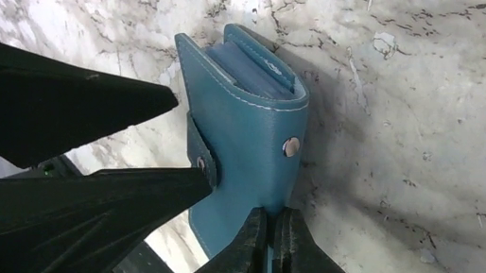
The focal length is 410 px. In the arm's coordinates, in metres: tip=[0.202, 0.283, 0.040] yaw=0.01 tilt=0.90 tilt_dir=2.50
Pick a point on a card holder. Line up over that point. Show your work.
Card holder: pixel (247, 92)
Going straight down, the gripper lands at: (326, 191)
Gap right in the image ≈ -0.011 m
Gap up in the image ≈ 0.043 m
Image right, in the arm's axes = (cos(yaw), sin(yaw)) = (cos(0.01), sin(0.01)) = (1.000, 0.010)
Image up, in the arm's axes = (-sin(yaw), cos(yaw)) = (-0.010, 1.000)
Move = gap right × image right + gap up × image up = -0.011 × (1.000, 0.010) + 0.043 × (-0.010, 1.000) = (-0.011, 0.043) m
New position = tip + move = (0.202, 0.283) + (-0.011, 0.043) = (0.191, 0.326) m
Distance to move = √((-0.011)² + 0.043²) = 0.044 m
Lined up to begin with (within 0.02 m)? 0.044 ≥ 0.02, so no
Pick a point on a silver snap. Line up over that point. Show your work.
Silver snap: pixel (291, 145)
Going straight down, the gripper lands at: (326, 191)
Gap right in the image ≈ 0.011 m (measured in the arm's xy plane; from this camera angle, the point appears left of the landing spot)
Gap up in the image ≈ 0.030 m
Image right, in the arm's axes = (cos(yaw), sin(yaw)) = (cos(0.01), sin(0.01)) = (1.000, 0.010)
Image up, in the arm's axes = (-sin(yaw), cos(yaw)) = (-0.010, 1.000)
Move = gap right × image right + gap up × image up = 0.011 × (1.000, 0.010) + 0.030 × (-0.010, 1.000) = (0.011, 0.030) m
New position = tip + move = (0.202, 0.283) + (0.011, 0.030) = (0.213, 0.313) m
Distance to move = √(0.011² + 0.030²) = 0.032 m
Lined up to begin with (within 0.02 m)? 0.032 ≥ 0.02, so no
